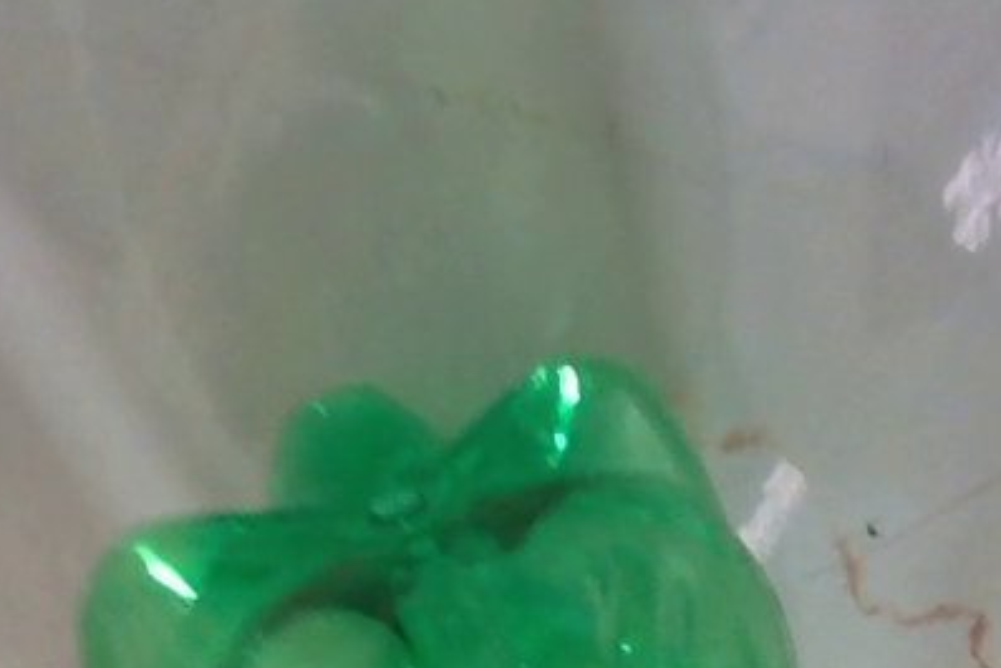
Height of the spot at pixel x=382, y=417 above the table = 0.0 centimetres
